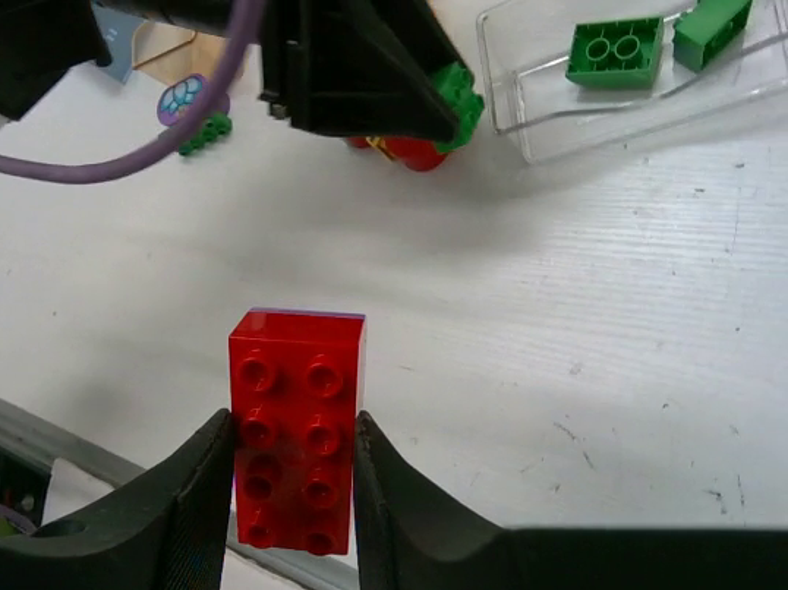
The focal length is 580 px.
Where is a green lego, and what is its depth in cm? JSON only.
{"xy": [614, 54], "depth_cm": 34.0}
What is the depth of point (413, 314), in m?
0.422
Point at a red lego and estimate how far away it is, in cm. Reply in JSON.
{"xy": [295, 362], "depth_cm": 13.6}
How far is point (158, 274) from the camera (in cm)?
56.7
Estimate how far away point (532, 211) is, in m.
0.382
